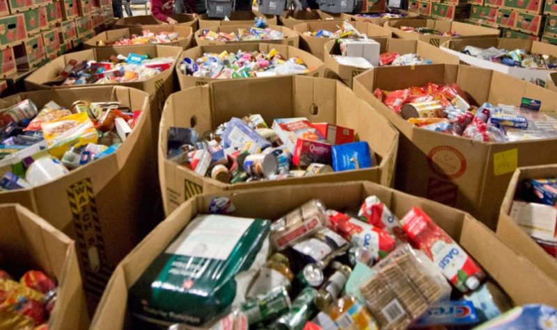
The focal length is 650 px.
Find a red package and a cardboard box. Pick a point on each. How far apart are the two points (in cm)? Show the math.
Red package: pixel (442, 251), depth ≈ 187.5 cm
Cardboard box: pixel (283, 107), depth ≈ 306.3 cm
Gap across the image ≈ 68.7 cm
Depth gap = 306.3 − 187.5 = 118.8 cm
Straight-line distance = √(gap across the image² + depth gap²) = √(68.7² + 118.8²) = 137.2 cm
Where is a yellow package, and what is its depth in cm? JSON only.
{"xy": [69, 133], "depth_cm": 254.4}
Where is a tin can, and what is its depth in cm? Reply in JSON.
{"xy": [267, 306], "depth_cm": 174.2}
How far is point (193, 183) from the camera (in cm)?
206.7
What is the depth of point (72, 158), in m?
2.384
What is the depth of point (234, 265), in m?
1.777
